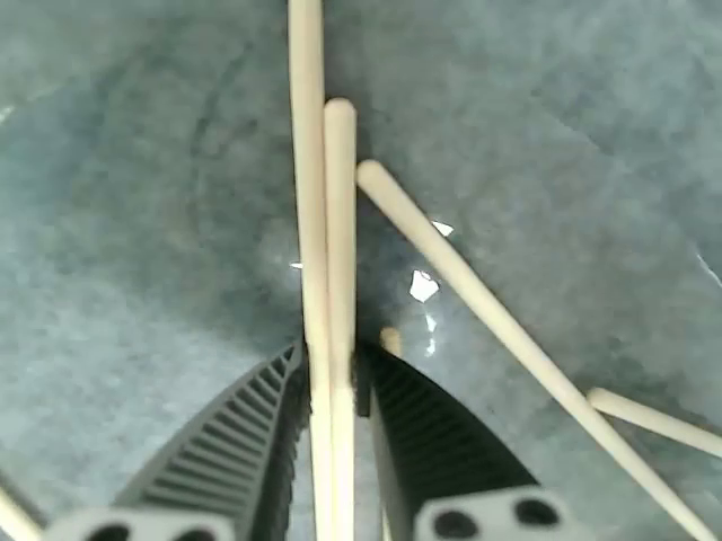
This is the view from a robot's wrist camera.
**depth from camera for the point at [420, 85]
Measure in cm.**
9.2 cm

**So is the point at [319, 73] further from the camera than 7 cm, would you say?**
Yes

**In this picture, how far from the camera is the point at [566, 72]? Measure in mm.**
95 mm

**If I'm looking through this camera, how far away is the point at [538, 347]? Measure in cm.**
12.8 cm

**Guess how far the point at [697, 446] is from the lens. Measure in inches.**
6.2 in

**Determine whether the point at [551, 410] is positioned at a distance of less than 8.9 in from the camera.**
Yes

